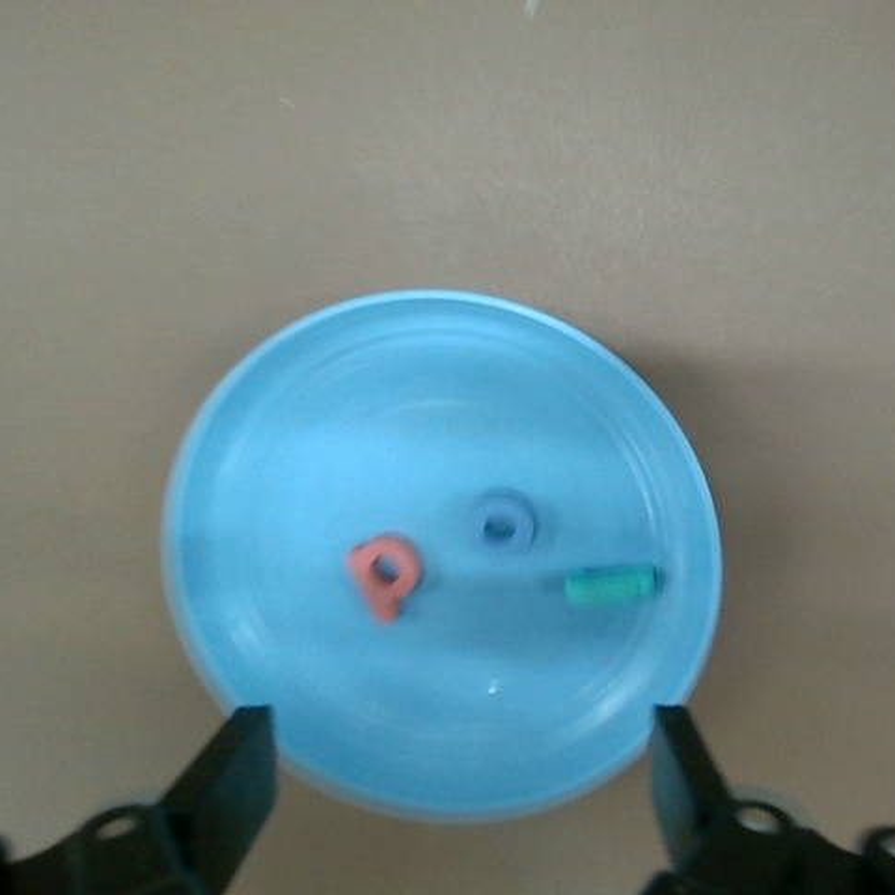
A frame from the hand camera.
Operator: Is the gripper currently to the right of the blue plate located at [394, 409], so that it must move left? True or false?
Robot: true
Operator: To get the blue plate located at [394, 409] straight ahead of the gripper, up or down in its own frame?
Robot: up
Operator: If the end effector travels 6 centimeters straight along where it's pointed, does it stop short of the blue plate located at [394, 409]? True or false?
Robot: true
